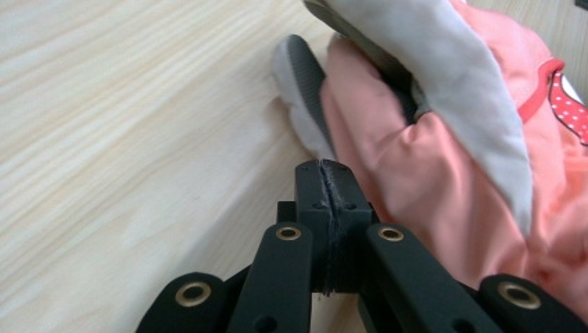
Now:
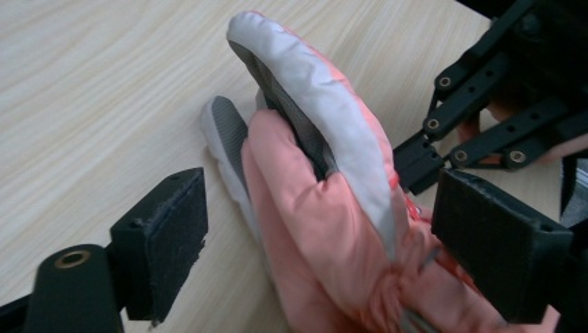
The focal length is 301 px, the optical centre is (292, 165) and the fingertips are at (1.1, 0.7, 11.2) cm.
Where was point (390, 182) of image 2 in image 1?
[520, 109]
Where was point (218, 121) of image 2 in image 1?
[293, 60]
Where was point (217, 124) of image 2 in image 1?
[292, 63]
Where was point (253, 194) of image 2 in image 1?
[336, 142]
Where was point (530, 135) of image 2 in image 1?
out of view
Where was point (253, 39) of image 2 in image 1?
out of view
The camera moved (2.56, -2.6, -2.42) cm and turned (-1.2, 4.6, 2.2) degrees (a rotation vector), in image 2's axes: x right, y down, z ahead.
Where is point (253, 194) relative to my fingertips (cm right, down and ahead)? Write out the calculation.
Same point in image 1: (336, 142)
Lens distortion: small
With the camera's turn undone = (336, 142) rotated by (1.2, -4.6, -2.2) degrees = (311, 135)
Disparity in y = 135 - 194 = -59 px
Pixels from centre = 135 - 165 = -30 px
Depth = (focal length × move down - pixels from centre × move ahead) / disparity = (301 × (-2.6) - (-30) × (-2.42)) / (-59) = (-782.6 - 72.6) / (-59) = -855.2 / (-59) = 14.5 cm
Right of the camera = (x - centre x) × depth / focal length = (253 - 292) × 14.5 / 301 = -1.9 cm
Down from the camera = (y - centre y) × depth / focal length = (194 - 165) × 14.5 / 301 = 1.4 cm
From the fingertips = (right, down, depth) - fingertips = (-1.9, 1.4, 14.5) - (1.1, 0.7, 11.2) = (-3.0, 0.7, 3.3) cm
If I closed now, would that point be between the fingertips? no
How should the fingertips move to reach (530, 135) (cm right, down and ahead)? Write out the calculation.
Same point in image 1: out of view, so can't triangulate
Depth ≈ 13.5 cm
Right of the camera = (x - centre x) × depth / focal length = (530 - 292) × 13.5 / 301 = 10.7 cm
Down from the camera = (y - centre y) × depth / focal length = (135 - 165) × 13.5 / 301 = -1.3 cm
From the fingertips = (right, down, depth) - fingertips = (10.7, -1.3, 13.5) - (1.1, 0.7, 11.2) = (9.6, -2.0, 2.3) cm
If I closed now, would that point be between the fingertips? no
